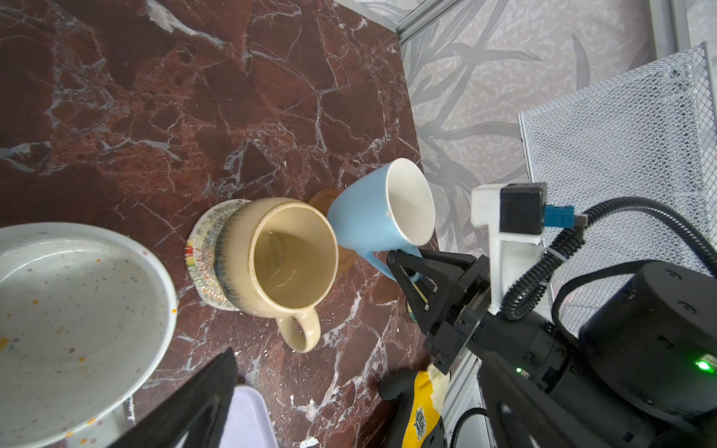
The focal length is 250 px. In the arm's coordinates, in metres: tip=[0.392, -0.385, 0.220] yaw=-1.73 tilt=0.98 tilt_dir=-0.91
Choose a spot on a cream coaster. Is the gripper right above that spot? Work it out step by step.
Cream coaster: pixel (205, 252)
Going straight down, the gripper lands at: (198, 313)
Error right in the picture ≈ 0.000 m
Error up in the picture ≈ 0.053 m
Picture right, in the arm's axes = (cos(yaw), sin(yaw)) = (cos(-1.73), sin(-1.73)) = (-0.159, -0.987)
Picture up, in the arm's axes = (-sin(yaw), cos(yaw)) = (0.987, -0.159)
Move = error right × picture right + error up × picture up = 0.000 × (-0.159, -0.987) + 0.053 × (0.987, -0.159) = (0.052, -0.008) m
New position = tip + move = (0.392, -0.385) + (0.052, -0.008) = (0.444, -0.393) m
Distance to move = √(0.052² + (-0.008)²) = 0.053 m
Lined up (within 0.02 m)? 0.053 ≥ 0.02, so no
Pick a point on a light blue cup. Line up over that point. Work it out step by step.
Light blue cup: pixel (372, 209)
Going straight down, the gripper lands at: (198, 313)
Error right in the picture ≈ 0.102 m
Error up in the picture ≈ 0.088 m
Picture right, in the arm's axes = (cos(yaw), sin(yaw)) = (cos(-1.73), sin(-1.73)) = (-0.159, -0.987)
Picture up, in the arm's axes = (-sin(yaw), cos(yaw)) = (0.987, -0.159)
Move = error right × picture right + error up × picture up = 0.102 × (-0.159, -0.987) + 0.088 × (0.987, -0.159) = (0.071, -0.115) m
New position = tip + move = (0.392, -0.385) + (0.071, -0.115) = (0.463, -0.500) m
Distance to move = √(0.071² + (-0.115)²) = 0.135 m
Lined up before the move (within 0.02 m)? 0.135 ≥ 0.02, so no
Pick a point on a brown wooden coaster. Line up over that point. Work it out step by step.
Brown wooden coaster: pixel (320, 198)
Going straight down, the gripper lands at: (198, 313)
Error right in the picture ≈ 0.127 m
Error up in the picture ≈ 0.127 m
Picture right, in the arm's axes = (cos(yaw), sin(yaw)) = (cos(-1.73), sin(-1.73)) = (-0.159, -0.987)
Picture up, in the arm's axes = (-sin(yaw), cos(yaw)) = (0.987, -0.159)
Move = error right × picture right + error up × picture up = 0.127 × (-0.159, -0.987) + 0.127 × (0.987, -0.159) = (0.105, -0.146) m
New position = tip + move = (0.392, -0.385) + (0.105, -0.146) = (0.497, -0.531) m
Distance to move = √(0.105² + (-0.146)²) = 0.180 m
Lined up before the move (within 0.02 m)? 0.180 ≥ 0.02, so no
